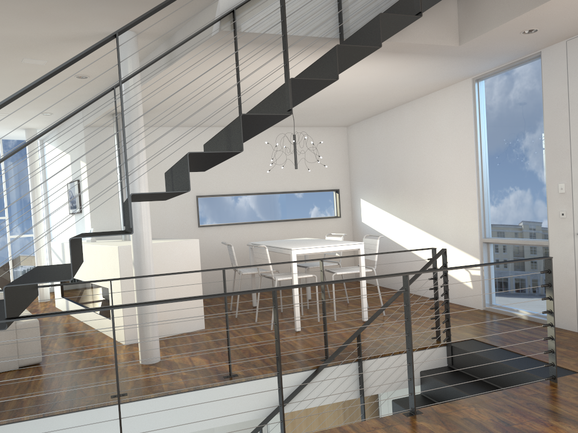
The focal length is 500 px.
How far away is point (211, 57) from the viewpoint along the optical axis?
3.64 metres

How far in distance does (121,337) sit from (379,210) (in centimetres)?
356

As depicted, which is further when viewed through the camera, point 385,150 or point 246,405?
point 385,150

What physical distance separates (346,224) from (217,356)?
12.4ft

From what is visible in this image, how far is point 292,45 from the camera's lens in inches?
137

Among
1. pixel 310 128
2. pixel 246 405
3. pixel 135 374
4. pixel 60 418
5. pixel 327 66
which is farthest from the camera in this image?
pixel 310 128

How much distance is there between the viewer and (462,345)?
3.66 metres

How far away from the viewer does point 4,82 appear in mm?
4643

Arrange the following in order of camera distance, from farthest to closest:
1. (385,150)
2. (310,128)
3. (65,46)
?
1. (310,128)
2. (385,150)
3. (65,46)

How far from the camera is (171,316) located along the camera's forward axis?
177 inches

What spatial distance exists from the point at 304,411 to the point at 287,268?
9.07ft

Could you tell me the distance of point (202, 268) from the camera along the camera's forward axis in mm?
6448

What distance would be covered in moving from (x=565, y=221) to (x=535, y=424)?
2051mm

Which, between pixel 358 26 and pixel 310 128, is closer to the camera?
pixel 358 26

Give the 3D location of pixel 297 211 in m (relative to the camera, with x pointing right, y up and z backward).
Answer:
(0.12, 0.25, -6.98)

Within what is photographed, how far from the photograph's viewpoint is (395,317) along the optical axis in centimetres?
467

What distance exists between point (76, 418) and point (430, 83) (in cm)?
408

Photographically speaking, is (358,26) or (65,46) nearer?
(358,26)

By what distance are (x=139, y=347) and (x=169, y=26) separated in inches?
91.0

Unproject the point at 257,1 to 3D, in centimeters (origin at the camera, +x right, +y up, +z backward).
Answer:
(-20, 145, -319)

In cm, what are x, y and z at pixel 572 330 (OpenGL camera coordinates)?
(218, -78, -384)

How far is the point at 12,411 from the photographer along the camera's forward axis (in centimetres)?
287

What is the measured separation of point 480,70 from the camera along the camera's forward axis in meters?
4.44
